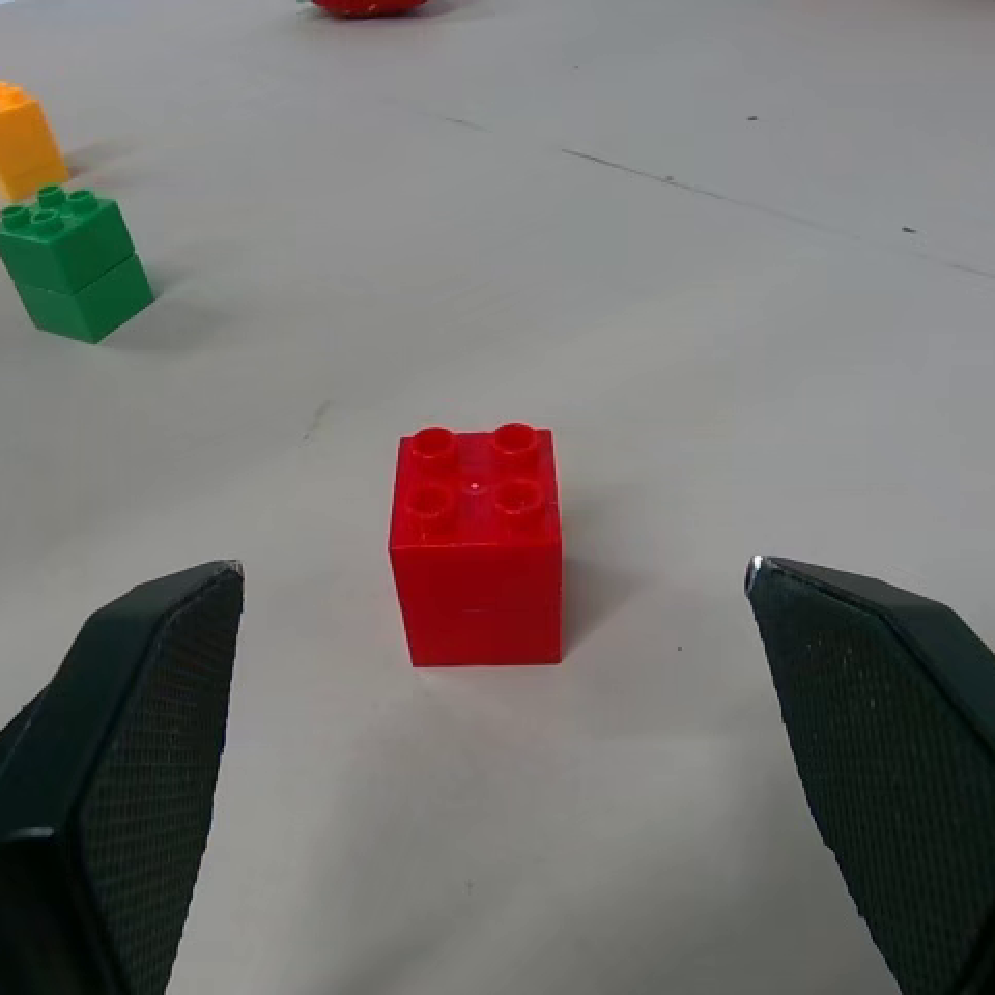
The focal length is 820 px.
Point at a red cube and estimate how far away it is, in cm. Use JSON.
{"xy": [477, 544], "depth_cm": 14.0}
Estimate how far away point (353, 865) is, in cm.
13.1
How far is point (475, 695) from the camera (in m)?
0.154
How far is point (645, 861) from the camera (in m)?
0.125
